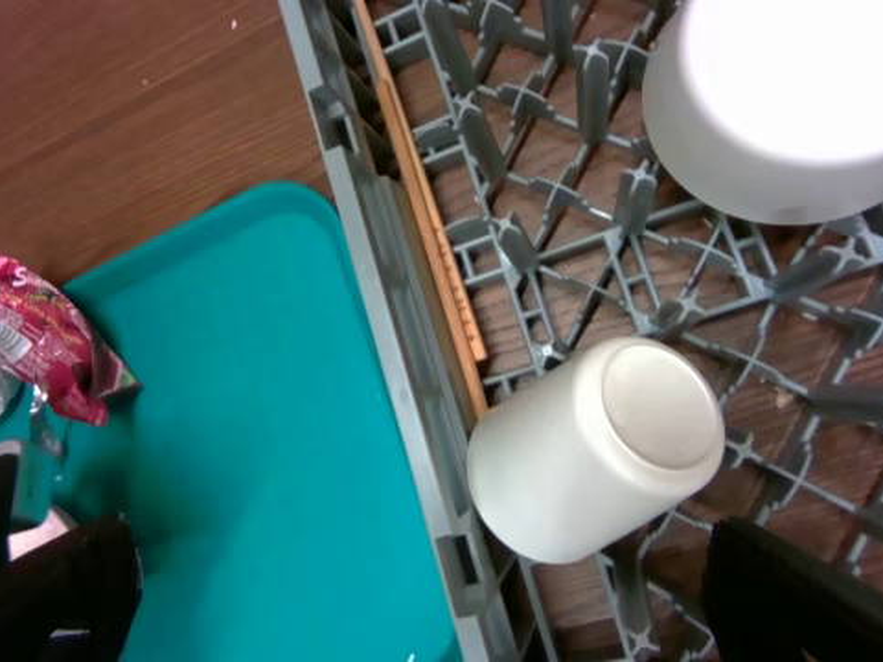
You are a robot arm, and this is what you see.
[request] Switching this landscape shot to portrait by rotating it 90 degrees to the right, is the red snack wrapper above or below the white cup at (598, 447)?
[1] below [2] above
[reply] 2
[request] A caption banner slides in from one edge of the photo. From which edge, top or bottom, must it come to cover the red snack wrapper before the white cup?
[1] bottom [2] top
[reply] 2
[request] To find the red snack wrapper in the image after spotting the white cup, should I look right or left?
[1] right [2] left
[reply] 2
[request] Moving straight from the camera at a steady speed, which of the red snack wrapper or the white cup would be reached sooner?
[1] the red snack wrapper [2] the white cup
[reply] 2
